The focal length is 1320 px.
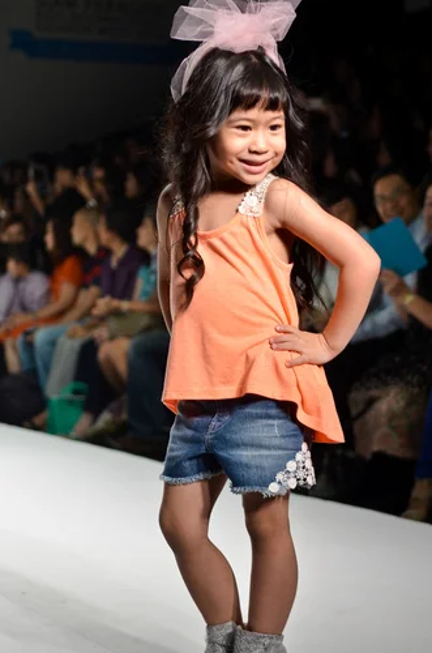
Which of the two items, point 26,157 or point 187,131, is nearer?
point 187,131

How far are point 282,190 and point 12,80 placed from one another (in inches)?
190

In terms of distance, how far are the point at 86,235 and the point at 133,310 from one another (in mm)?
662

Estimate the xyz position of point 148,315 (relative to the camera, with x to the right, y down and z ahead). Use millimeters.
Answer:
(-252, -41, 4894)

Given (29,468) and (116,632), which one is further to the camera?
(29,468)

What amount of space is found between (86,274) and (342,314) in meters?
3.58

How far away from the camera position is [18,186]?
6248mm

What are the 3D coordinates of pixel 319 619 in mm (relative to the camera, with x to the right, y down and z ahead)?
(195, 554, 2496)

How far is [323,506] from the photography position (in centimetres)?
358

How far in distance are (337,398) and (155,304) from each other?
111 centimetres

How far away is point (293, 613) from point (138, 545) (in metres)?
0.67

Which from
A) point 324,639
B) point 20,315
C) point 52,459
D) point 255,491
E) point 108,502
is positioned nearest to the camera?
point 255,491

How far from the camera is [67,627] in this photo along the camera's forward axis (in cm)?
246

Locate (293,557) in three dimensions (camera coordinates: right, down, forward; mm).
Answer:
(117, 351, 2012)

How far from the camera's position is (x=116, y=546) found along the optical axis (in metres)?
3.11

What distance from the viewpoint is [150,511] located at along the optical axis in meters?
3.52

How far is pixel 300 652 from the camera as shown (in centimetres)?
230

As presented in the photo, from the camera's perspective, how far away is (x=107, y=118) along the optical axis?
22.2 feet

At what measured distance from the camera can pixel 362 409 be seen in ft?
12.4

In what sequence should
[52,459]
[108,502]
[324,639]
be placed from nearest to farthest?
[324,639] → [108,502] → [52,459]

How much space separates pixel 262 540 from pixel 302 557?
3.43 feet

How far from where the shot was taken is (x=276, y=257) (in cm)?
200

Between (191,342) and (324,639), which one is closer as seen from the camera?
(191,342)
